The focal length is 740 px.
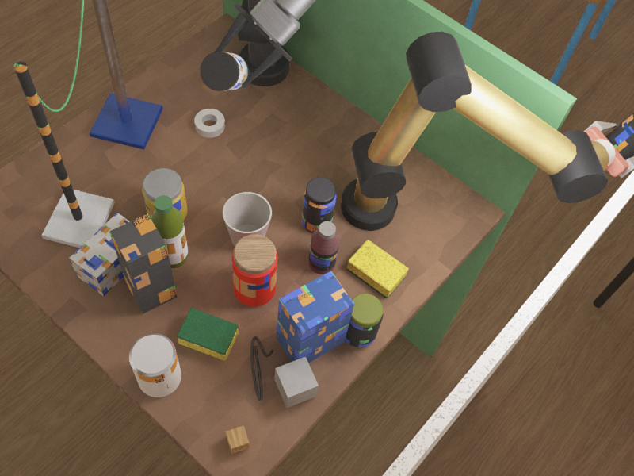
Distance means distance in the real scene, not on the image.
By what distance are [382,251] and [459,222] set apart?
19.3cm

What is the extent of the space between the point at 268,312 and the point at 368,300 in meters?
0.201

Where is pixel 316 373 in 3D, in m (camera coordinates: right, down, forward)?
(-0.001, 0.239, 1.301)

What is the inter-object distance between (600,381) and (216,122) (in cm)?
139.3

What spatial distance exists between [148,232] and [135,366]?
217mm

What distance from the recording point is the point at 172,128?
1554 millimetres

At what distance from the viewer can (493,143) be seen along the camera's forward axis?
1.399m

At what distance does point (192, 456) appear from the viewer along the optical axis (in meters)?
1.213

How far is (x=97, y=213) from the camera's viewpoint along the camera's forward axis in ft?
4.650

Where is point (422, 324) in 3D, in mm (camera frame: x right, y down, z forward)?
(296, 245, 2079)

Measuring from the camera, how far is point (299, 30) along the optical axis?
158.9 cm

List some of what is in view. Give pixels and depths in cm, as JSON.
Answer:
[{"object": "sponge", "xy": [377, 269], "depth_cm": 137.7}, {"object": "can", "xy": [155, 365], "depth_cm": 117.3}, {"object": "cube", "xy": [295, 381], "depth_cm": 123.2}, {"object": "jar", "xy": [364, 320], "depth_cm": 124.8}]

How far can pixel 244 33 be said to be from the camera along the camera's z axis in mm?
1519

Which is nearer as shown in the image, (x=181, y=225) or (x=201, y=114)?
(x=181, y=225)

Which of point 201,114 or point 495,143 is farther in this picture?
point 201,114

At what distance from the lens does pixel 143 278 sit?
48.68 inches

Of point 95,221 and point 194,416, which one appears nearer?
point 194,416

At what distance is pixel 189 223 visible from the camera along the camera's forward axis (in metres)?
1.439
